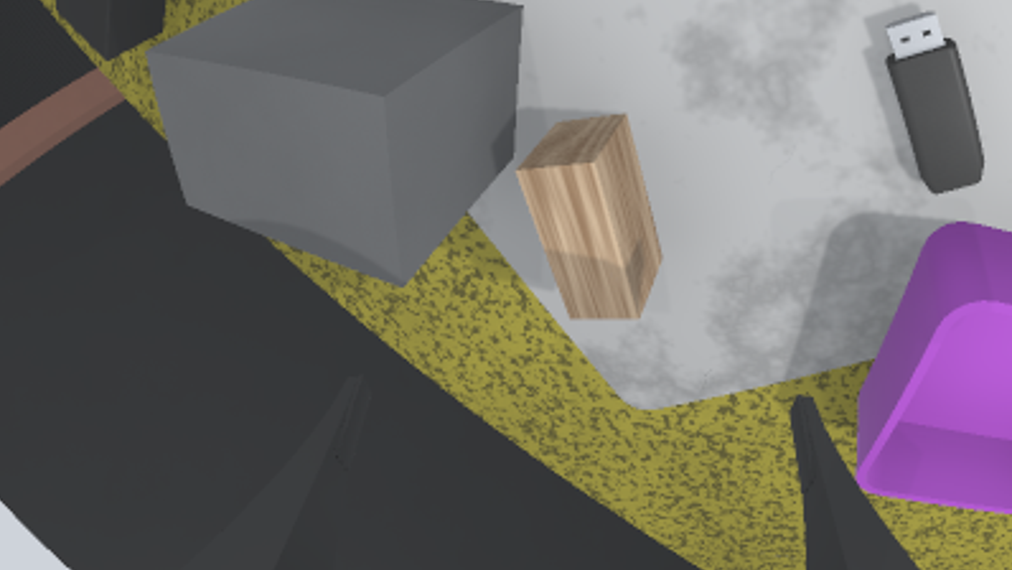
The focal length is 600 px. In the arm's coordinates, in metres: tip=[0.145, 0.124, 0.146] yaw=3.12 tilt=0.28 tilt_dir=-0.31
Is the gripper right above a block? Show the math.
Block: pixel (593, 217)
Going straight down, the gripper lands at: (661, 201)
Error right in the picture: about -0.013 m
Error up in the picture: about 0.012 m, ignoring height (the point only appears below the landing spot because of the viewpoint)
Picture right, in the arm's axes = (cos(yaw), sin(yaw)) = (cos(3.12), sin(3.12)) = (-1.000, 0.022)
Picture up, in the arm's axes = (-sin(yaw), cos(yaw)) = (-0.022, -1.000)
Move = error right * picture right + error up * picture up = -0.013 * (-1.000, 0.022) + 0.012 * (-0.022, -1.000) = (0.013, -0.012) m
New position = tip + move = (0.145, 0.124) + (0.013, -0.012) = (0.158, 0.112) m
Length of the move = sqrt(0.013^2 + (-0.012)^2) = 0.018 m
Lined up (within 0.02 m)? 0.018 < 0.02, so yes
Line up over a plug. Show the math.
Plug: pixel (934, 103)
Going straight down, the gripper lands at: (661, 201)
Error right in the picture: about 0.073 m
Error up in the picture: about 0.055 m
Picture right, in the arm's axes = (cos(yaw), sin(yaw)) = (cos(3.12), sin(3.12)) = (-1.000, 0.022)
Picture up, in the arm's axes = (-sin(yaw), cos(yaw)) = (-0.022, -1.000)
Move = error right * picture right + error up * picture up = 0.073 * (-1.000, 0.022) + 0.055 * (-0.022, -1.000) = (-0.074, -0.053) m
New position = tip + move = (0.145, 0.124) + (-0.074, -0.053) = (0.071, 0.071) m
Length of the move = sqrt((-0.074)^2 + (-0.053)^2) = 0.091 m
Lined up to begin with (within 0.02 m)? 0.091 >= 0.02, so no
